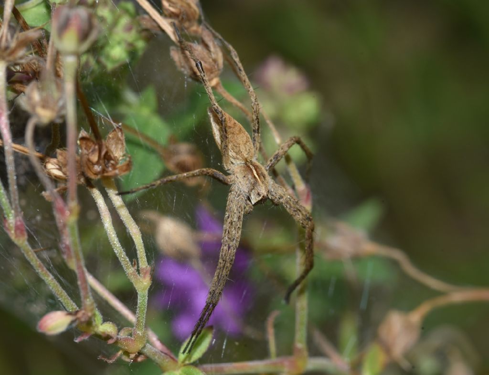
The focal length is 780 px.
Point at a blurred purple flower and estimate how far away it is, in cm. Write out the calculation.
Position in the image: (196, 287)
Edge pixels: (187, 336), (209, 212)
Apparent span = √((209 - 187)² + (336 - 212)²) = 126 px
Actual span ≈ 1.7 cm
Distance from the camera = focal length × actual span / apparent span = 780 × 1.7 / 126 = 10.5 cm
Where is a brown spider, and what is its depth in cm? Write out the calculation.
Position in the image: (241, 186)
Edge pixels: (190, 350), (229, 45)
Apparent span = √((229 - 190)² + (350 - 45)²) = 307 px
Actual span ≈ 4.1 cm
Distance from the camera = focal length × actual span / apparent span = 780 × 4.1 / 307 = 10.4 cm
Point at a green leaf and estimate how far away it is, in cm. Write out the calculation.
Position in the image: (136, 146)
Edge pixels: (141, 192), (148, 86)
Apparent span = √((148 - 141)² + (192 - 86)²) = 106 px
Actual span ≈ 1.5 cm
Distance from the camera = focal length × actual span / apparent span = 780 × 1.5 / 106 = 11.0 cm
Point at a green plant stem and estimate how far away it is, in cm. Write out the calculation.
Position in the image: (72, 180)
Edge pixels: (66, 55), (90, 314)
Apparent span = √((90 - 66)² + (314 - 55)²) = 260 px
Actual span ≈ 2.6 cm
Distance from the camera = focal length × actual span / apparent span = 780 × 2.6 / 260 = 7.8 cm
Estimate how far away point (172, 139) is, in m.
0.107
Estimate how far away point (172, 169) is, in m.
0.105
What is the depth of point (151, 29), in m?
0.105
